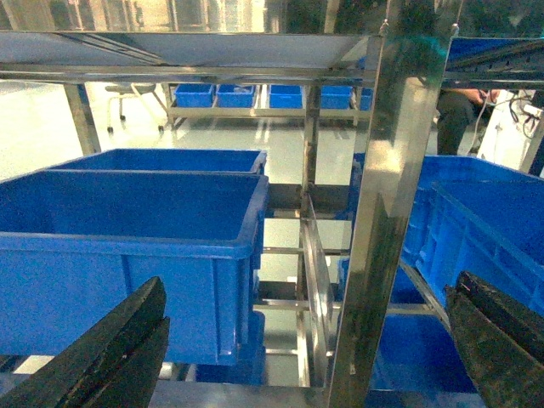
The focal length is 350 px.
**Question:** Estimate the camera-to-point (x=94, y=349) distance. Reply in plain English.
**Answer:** About 7.0 cm.

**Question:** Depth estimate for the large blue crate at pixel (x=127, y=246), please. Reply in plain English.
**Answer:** 35.0 cm or so.

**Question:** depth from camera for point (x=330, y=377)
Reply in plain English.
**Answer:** It's 34.4 cm away.

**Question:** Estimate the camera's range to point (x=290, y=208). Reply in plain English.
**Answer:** About 107.3 cm from the camera.

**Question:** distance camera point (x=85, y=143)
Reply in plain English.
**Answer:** 99.5 cm.

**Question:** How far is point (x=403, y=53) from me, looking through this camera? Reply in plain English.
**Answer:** Roughly 18.0 cm.

